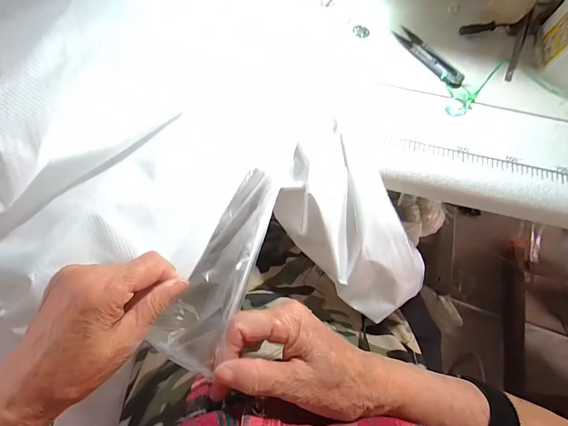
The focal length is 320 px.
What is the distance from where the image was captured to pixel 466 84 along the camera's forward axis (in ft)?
1.213

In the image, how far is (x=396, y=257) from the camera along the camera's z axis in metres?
0.324

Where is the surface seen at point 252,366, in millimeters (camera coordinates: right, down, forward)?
(-21, 101, 210)

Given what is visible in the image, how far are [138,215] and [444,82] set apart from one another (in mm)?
348

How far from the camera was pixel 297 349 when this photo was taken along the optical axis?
0.710 ft

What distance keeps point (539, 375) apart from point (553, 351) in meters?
0.073

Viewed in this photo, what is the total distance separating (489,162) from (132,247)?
0.348m

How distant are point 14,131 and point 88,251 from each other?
10.1 centimetres

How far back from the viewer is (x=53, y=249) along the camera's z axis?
230 millimetres

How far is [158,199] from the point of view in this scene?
25.8cm

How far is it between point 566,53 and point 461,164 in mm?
160

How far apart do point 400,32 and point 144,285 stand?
1.283 feet

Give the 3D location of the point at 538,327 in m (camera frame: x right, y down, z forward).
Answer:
(0.686, 0.312, 0.912)

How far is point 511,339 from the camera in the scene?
2.714ft

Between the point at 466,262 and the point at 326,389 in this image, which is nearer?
the point at 326,389

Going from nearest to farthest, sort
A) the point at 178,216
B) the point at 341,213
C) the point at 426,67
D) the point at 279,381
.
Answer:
the point at 279,381 < the point at 178,216 < the point at 341,213 < the point at 426,67

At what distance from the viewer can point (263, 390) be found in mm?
205

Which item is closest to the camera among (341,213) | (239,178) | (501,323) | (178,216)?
(178,216)

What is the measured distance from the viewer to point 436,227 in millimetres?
512

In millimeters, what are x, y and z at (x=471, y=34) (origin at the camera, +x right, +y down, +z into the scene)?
(220, -211, 395)

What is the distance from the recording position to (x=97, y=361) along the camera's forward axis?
7.42 inches

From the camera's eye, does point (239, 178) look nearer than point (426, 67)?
Yes

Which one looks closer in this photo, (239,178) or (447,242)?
(239,178)
